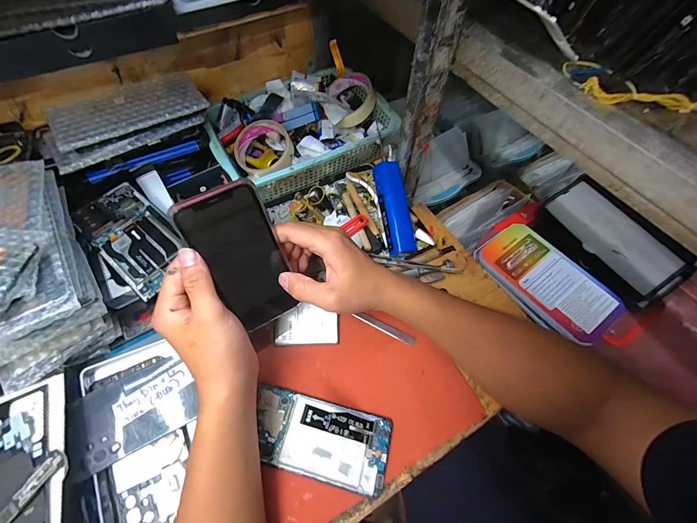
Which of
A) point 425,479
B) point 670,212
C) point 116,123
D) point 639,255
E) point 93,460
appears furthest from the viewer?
point 425,479

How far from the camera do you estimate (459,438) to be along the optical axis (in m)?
0.328

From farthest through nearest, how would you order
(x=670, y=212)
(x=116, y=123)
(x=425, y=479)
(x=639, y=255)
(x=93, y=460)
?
(x=425, y=479) > (x=639, y=255) > (x=116, y=123) > (x=93, y=460) > (x=670, y=212)

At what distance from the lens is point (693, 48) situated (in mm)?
223

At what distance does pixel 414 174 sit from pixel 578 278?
0.868 feet

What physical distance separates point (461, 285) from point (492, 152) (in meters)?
0.371

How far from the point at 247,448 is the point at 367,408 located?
5.04 inches

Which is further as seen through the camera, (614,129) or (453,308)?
(453,308)

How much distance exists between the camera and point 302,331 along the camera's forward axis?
1.235ft

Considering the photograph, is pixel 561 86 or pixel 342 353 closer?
pixel 561 86

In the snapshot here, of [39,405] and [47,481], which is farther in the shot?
[39,405]

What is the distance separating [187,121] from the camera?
402 millimetres

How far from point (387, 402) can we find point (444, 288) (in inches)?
6.46

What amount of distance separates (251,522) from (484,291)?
0.353 m

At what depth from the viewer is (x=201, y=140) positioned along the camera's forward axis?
434 millimetres

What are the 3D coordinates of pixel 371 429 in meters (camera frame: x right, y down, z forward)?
(0.024, 0.175, 0.322)

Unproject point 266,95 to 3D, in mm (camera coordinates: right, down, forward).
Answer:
(-134, -272, 506)

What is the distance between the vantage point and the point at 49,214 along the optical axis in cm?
31.2

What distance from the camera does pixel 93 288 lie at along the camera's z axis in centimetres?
31.0

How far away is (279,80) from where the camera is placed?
500 mm

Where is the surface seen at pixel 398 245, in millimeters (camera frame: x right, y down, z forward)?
(66, -21, 409)

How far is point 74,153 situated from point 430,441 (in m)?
0.516

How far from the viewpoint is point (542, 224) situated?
0.467 metres
